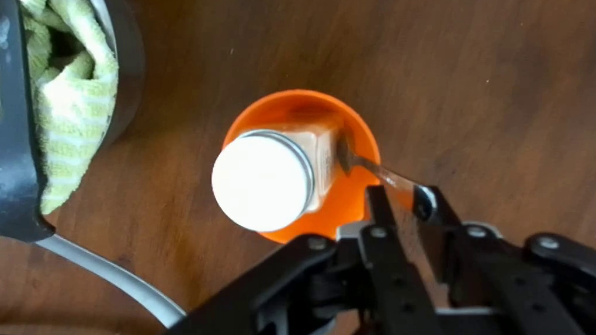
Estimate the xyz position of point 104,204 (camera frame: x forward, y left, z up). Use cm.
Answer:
(30.3, 13.2, -2.5)

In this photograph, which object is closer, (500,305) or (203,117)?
(500,305)

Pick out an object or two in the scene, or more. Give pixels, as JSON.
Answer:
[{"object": "spoon", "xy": [385, 172]}]

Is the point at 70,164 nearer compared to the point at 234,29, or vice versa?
the point at 70,164

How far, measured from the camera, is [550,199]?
0.986 ft

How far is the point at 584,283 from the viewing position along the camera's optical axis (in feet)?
0.340

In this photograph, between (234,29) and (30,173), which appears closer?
(30,173)

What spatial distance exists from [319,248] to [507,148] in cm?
22.8

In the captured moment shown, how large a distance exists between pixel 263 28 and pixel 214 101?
0.057m

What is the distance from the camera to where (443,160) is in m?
0.295

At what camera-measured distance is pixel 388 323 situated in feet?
0.267

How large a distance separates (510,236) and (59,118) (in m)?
0.293

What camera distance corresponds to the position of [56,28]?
21.2 cm

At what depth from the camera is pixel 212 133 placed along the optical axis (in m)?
0.291

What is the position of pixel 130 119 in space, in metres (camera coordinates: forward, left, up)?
(0.281, 0.106, 0.030)

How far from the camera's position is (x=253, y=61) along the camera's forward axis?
0.280 m

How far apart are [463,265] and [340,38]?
19.3 centimetres

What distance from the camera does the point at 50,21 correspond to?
206mm
